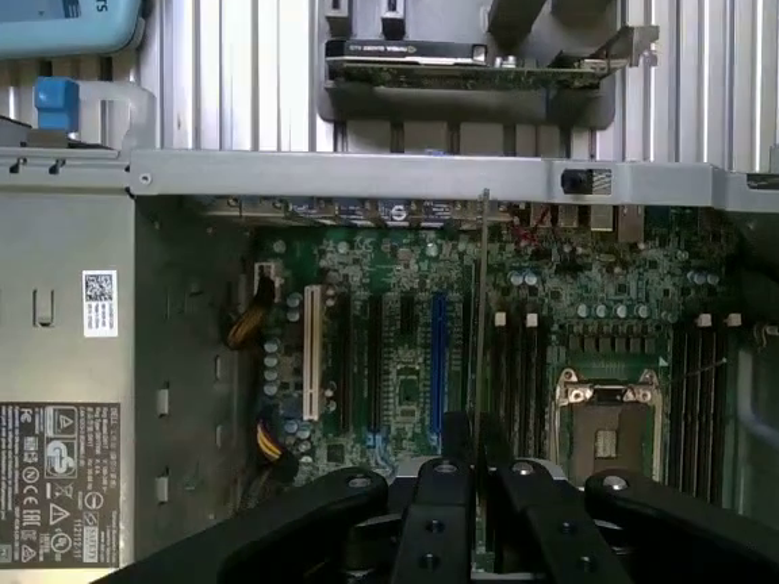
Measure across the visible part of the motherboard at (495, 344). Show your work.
Physical size ≈ 27.7 cm
Edge pixels: (263, 344), (674, 344)
Size in the image = 674 − 263 = 411 px
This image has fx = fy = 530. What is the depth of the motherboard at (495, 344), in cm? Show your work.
Depth = focal length × physical size ÷ size in the image = 530 × 27.7 ÷ 411 = 35.7 cm
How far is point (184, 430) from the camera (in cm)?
25.4
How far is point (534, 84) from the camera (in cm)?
32.1
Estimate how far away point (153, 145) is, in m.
0.235
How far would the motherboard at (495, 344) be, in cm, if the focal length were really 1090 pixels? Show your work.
Depth = focal length × physical size ÷ size in the image = 1090 × 27.7 ÷ 411 = 73.5 cm
